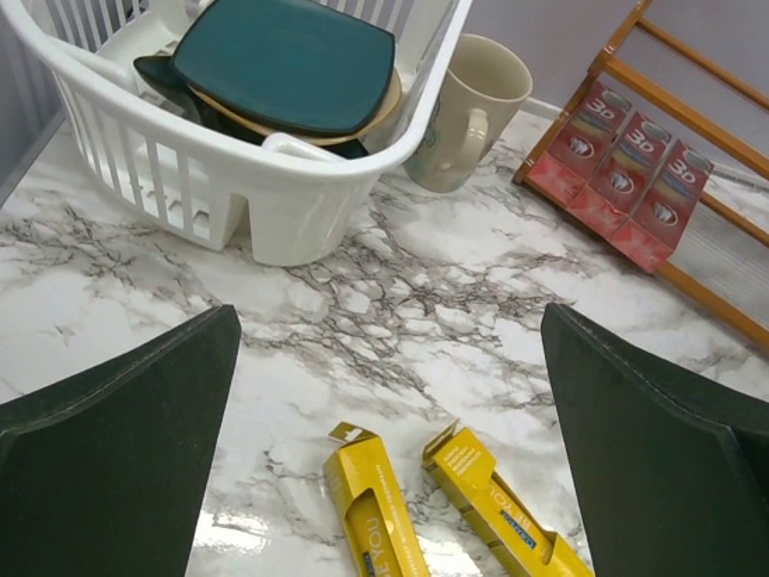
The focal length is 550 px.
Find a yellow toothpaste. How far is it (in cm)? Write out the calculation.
Location: (530, 549)
Endpoints: (479, 535), (520, 501)
Apparent size = sqrt((520 - 479)^2 + (535 - 501)^2) = 53 px
Actual size: about 3.9 cm
Depth = focal length * actual size / apparent size = 550 * 3.9 / 53 = 40.5 cm
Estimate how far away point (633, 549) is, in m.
0.091
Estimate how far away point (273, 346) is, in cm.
43.4
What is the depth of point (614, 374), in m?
0.098
